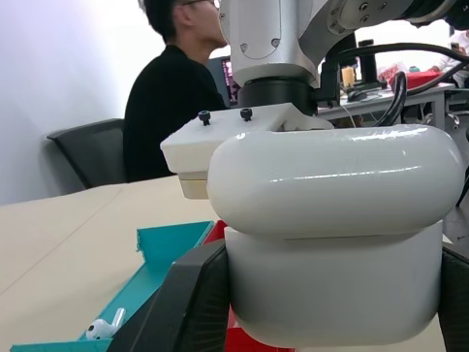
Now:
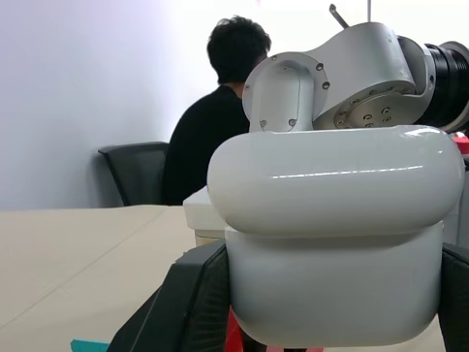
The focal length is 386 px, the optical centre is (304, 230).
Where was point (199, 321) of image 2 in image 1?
on the gripper
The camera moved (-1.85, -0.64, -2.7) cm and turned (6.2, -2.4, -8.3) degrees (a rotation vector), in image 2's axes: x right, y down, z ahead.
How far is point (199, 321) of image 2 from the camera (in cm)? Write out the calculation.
Same point in image 1: it moves with the camera, so can't triangulate
Depth by eye: about 7.0 cm
